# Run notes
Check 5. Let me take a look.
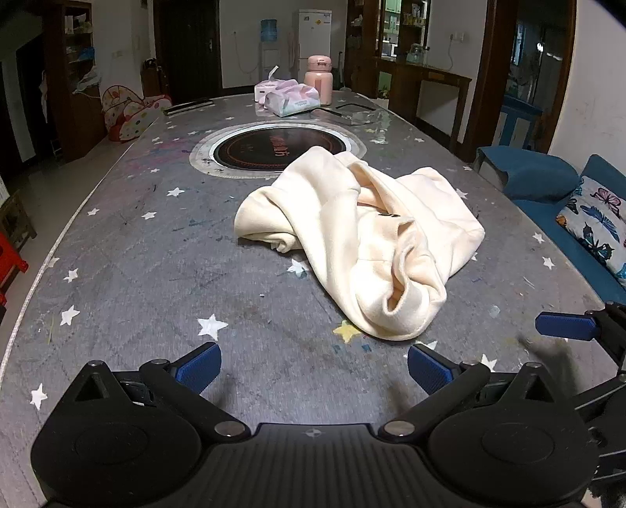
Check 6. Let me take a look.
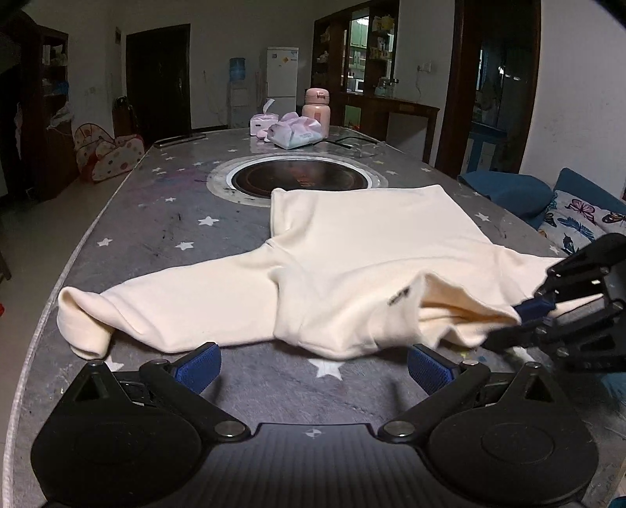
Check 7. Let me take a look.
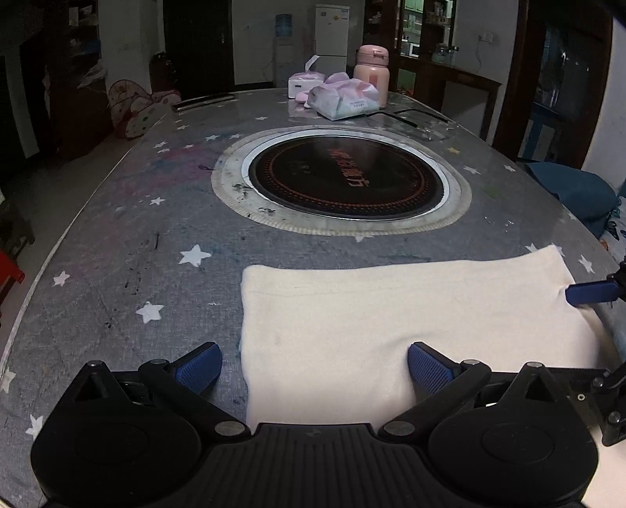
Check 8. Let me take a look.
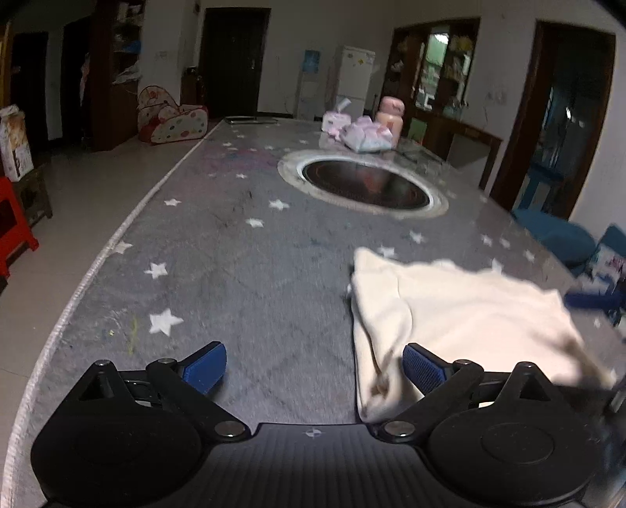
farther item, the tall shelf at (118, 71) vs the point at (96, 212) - The tall shelf at (118, 71)
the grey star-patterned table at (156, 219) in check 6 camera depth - 34 centimetres
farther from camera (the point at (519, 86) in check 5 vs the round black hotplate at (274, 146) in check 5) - The point at (519, 86) in check 5
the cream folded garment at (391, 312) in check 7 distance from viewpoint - 17 centimetres
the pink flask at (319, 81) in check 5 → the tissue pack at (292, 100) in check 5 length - 14 centimetres
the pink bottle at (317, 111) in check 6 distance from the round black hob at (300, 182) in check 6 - 38 centimetres
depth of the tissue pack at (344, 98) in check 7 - 45 centimetres
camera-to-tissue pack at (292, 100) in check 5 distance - 61 centimetres
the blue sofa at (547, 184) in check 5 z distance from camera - 100 centimetres
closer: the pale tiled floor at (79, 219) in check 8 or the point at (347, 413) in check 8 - The point at (347, 413) in check 8
